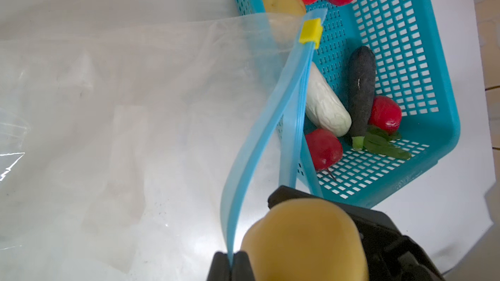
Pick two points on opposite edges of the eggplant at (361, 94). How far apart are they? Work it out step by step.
Actual size ≈ 15.8 cm
Edge pixels: (359, 150), (363, 46)
Apparent size = √((363 − 359)² + (150 − 46)²) = 104 px
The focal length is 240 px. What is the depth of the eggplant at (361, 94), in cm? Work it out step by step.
Distance from the camera = focal length × actual size / apparent size = 240 × 15.8 / 104 = 36.5 cm
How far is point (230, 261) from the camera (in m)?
0.088
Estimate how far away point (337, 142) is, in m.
0.331
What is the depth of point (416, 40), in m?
0.340
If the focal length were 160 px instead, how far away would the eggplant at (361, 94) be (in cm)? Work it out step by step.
Distance from the camera = focal length × actual size / apparent size = 160 × 15.8 / 104 = 24.3 cm
